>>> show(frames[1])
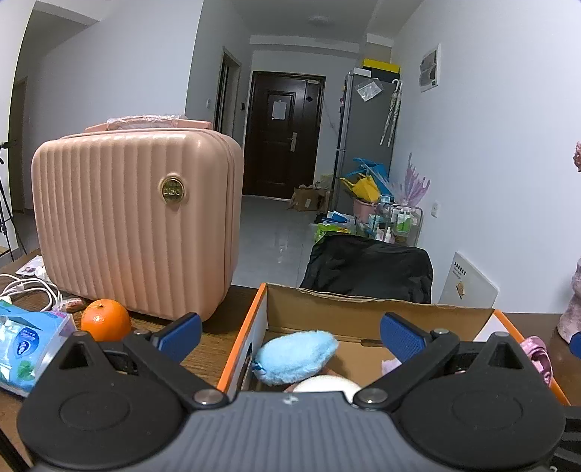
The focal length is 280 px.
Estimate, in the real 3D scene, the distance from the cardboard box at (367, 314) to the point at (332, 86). 4.50 m
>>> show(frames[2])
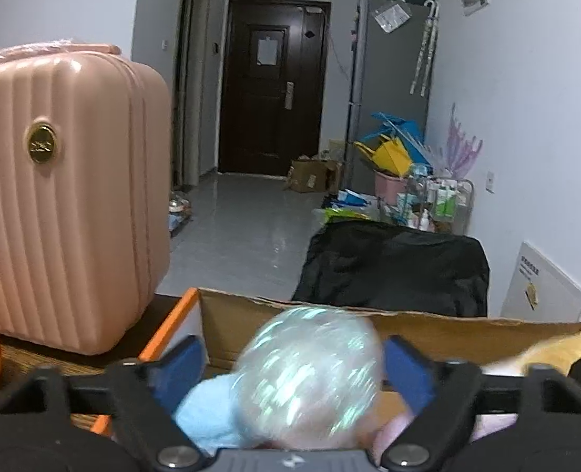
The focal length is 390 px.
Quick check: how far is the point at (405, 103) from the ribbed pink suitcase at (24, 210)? 2.75 m
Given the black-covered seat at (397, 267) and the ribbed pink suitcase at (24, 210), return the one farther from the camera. the black-covered seat
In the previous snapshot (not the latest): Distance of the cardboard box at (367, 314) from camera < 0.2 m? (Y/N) N
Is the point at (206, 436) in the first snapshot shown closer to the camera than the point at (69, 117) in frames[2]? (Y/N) Y
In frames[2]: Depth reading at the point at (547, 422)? 0.06 m
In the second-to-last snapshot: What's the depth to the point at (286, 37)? 3.57 m
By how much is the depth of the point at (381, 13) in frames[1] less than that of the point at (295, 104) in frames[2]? 2.18 m
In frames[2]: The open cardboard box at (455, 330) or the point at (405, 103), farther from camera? the point at (405, 103)
